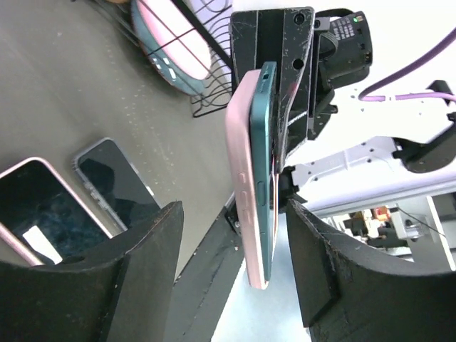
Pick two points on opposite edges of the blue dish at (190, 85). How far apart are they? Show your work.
True size ≈ 17.2 cm
Opposite edges: (131, 18), (197, 95)
Size in pixels = √((197 − 131)² + (95 − 18)²) = 101 px
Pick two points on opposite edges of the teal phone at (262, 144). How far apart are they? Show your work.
True size ≈ 11.6 cm
Opposite edges: (261, 252), (263, 65)
Size in pixels = √((263 − 261)² + (252 − 65)²) = 187 px
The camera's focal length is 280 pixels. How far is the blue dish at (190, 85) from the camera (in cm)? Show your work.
Depth = focal length × true size / size in pixels = 280 × 17.2 / 101 = 47.7 cm
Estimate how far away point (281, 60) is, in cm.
20.0
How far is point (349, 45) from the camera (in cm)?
26.8
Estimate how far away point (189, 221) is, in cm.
48.6
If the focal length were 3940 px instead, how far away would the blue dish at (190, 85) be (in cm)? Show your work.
Depth = focal length × true size / size in pixels = 3940 × 17.2 / 101 = 671.0 cm
